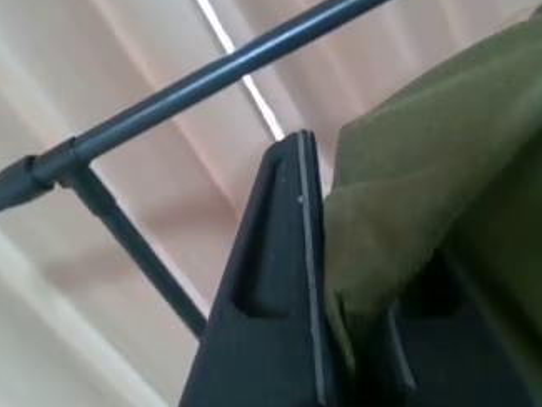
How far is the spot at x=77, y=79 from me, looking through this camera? around 622 millimetres
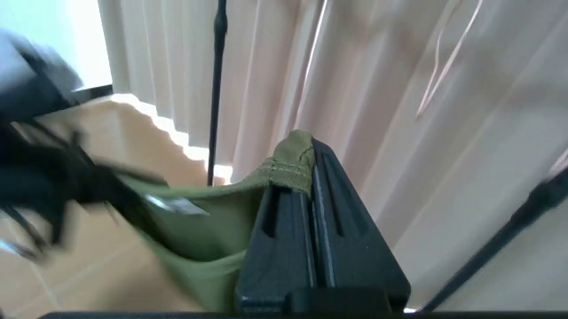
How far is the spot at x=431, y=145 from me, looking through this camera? around 724 millimetres
